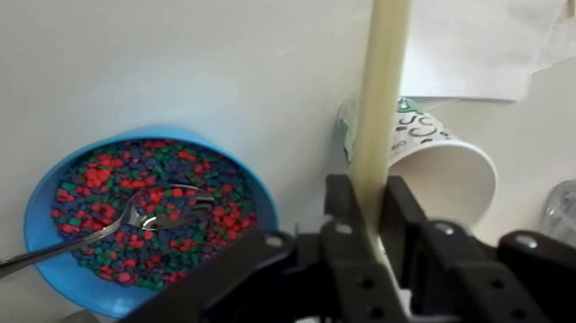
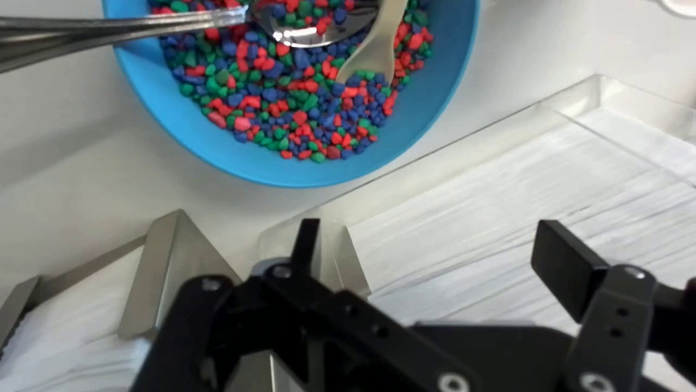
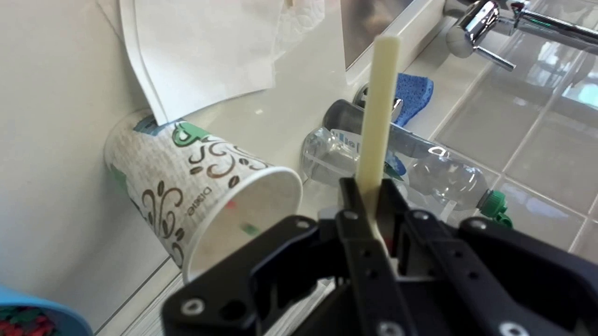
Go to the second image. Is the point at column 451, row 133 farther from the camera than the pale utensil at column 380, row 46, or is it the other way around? point at column 451, row 133
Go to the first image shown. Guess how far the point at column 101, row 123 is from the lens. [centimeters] 36.2
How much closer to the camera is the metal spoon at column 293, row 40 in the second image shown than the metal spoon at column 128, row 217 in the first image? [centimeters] 14.8
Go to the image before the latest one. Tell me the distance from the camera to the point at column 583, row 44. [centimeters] 30.1
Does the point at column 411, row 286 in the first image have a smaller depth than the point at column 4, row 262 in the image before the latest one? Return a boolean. True
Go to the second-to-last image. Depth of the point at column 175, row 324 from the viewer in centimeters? 9.3
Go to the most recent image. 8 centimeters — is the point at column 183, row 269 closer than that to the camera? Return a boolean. False
